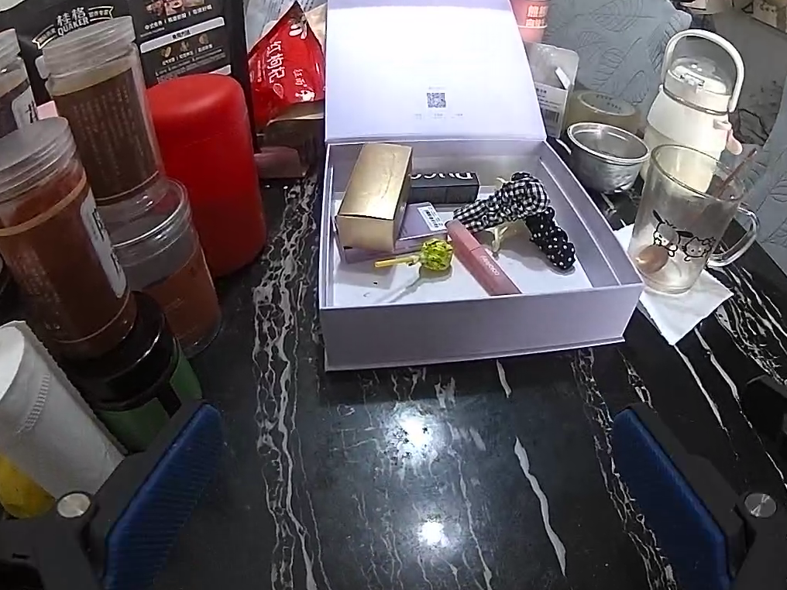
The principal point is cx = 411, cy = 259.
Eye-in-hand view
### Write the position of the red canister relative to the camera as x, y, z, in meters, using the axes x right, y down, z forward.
[-0.152, -0.068, 0.319]

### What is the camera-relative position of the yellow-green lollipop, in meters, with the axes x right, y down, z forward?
[0.018, -0.008, 0.375]

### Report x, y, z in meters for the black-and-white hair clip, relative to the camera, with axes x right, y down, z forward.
[0.091, -0.042, 0.392]

